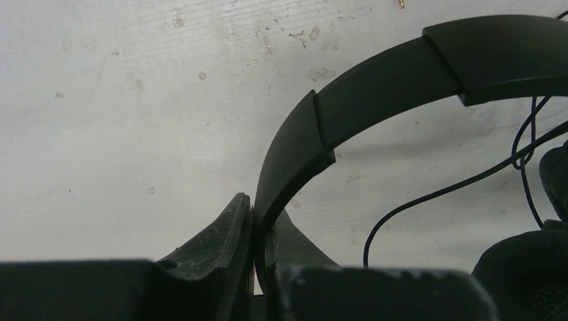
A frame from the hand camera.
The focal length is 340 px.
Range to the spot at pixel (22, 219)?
35.3 cm
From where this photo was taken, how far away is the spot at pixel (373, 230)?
33.6 cm
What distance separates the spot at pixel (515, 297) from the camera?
15.1 cm
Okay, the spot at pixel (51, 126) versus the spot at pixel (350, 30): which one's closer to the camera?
the spot at pixel (350, 30)
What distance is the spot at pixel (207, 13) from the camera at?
27.1 cm
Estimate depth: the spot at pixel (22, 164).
32.9 cm
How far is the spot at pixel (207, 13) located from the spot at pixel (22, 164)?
24.4 cm
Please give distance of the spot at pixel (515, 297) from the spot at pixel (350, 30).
21.0 cm
